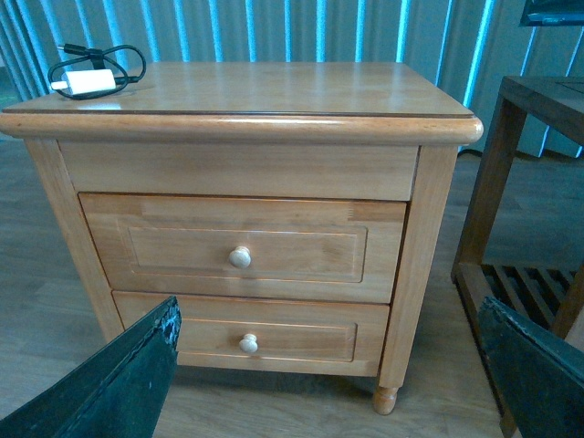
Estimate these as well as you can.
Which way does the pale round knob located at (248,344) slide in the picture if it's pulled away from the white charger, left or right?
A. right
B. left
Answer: A
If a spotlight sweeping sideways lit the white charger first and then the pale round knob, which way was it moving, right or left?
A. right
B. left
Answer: A
